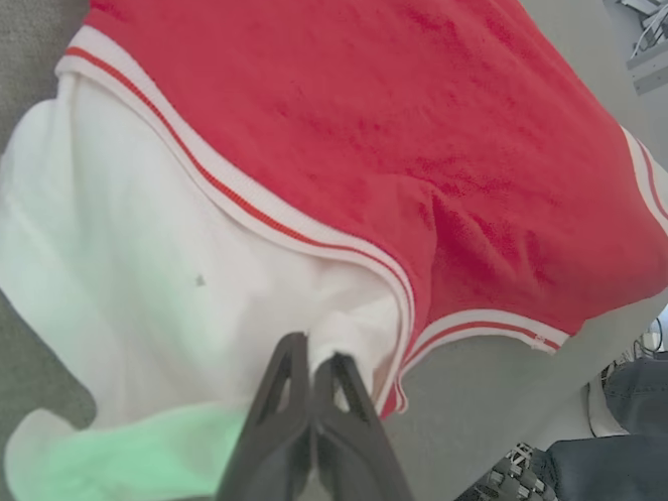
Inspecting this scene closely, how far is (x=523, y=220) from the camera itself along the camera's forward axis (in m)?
0.268

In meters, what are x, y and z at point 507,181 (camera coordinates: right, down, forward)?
(0.092, -0.036, 0.267)

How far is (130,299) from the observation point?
0.454 feet

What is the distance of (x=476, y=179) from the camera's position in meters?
0.256

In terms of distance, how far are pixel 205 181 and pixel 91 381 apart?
0.228 feet

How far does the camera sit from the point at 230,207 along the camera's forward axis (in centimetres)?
15.6

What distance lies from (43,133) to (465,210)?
7.23 inches

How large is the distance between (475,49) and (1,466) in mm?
277

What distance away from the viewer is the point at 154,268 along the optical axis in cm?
13.5

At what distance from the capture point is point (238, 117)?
0.590 ft

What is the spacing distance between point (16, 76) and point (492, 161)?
214 mm

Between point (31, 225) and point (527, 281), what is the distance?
0.224m

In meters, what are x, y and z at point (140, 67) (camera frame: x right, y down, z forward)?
(-0.063, -0.060, 0.160)

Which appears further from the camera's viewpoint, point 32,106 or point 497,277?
point 497,277

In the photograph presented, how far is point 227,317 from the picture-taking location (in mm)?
133

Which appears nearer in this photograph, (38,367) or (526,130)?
(38,367)

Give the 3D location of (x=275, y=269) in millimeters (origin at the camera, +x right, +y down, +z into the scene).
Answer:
(-18, 6, 152)

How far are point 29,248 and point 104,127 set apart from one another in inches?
1.63

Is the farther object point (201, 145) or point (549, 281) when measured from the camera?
point (549, 281)

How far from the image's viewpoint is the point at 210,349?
12.9cm

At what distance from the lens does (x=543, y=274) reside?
0.269 meters
